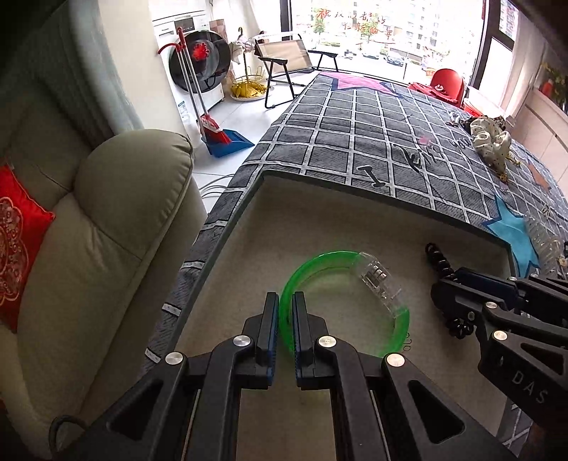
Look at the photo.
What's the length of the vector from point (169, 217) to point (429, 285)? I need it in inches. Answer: Roughly 15.3 inches in a straight line.
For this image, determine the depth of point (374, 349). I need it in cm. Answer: Approximately 10.9 centimeters.
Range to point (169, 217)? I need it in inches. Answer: I'd estimate 13.8 inches.
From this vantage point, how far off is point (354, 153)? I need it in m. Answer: 0.209 meters or so.
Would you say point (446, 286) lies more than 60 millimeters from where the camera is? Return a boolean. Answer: True
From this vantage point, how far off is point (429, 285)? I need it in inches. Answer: That's 5.0 inches.
